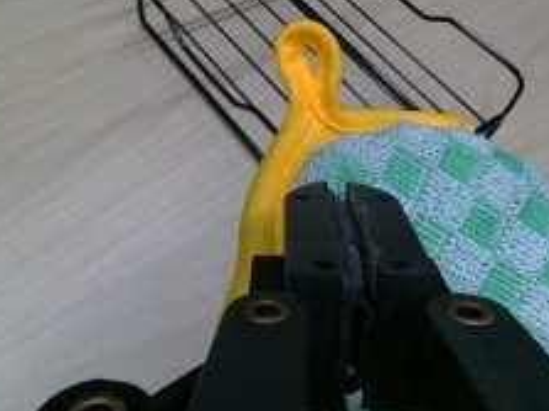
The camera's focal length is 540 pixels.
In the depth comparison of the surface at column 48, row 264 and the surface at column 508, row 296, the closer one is the surface at column 508, row 296.
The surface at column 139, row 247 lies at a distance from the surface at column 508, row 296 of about 183mm.
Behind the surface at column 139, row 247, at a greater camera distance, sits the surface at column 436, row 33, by 117mm.
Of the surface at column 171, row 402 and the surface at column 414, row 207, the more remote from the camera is the surface at column 414, row 207.
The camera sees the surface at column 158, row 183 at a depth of 282mm.
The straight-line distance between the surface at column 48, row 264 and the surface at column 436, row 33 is 297mm.
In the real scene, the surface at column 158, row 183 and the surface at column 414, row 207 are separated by 176mm, point to point.
